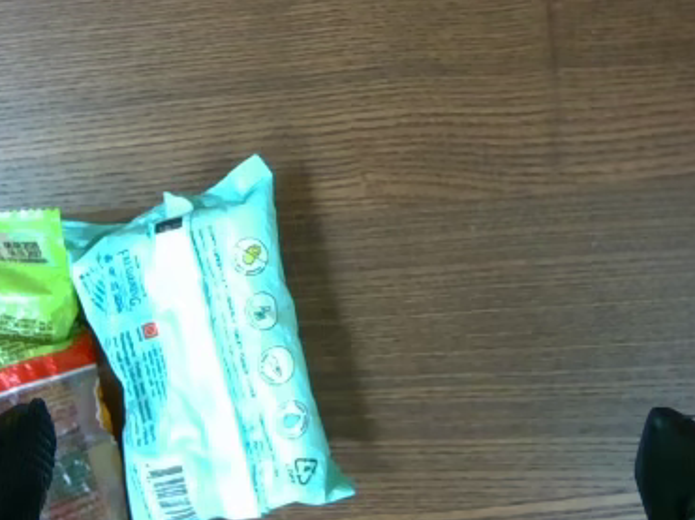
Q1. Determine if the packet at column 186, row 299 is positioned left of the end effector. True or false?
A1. True.

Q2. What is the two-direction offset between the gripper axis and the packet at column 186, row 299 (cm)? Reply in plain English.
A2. Shift 5.4 cm left and 4.2 cm down.

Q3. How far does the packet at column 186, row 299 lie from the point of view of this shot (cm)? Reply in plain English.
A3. I'd say 20.7 cm.

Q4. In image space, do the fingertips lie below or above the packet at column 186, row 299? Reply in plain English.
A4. In the image, the fingertips are below the packet at column 186, row 299.

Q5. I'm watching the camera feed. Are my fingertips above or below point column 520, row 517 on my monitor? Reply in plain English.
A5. The fingertips appear above point column 520, row 517 in the camera image.

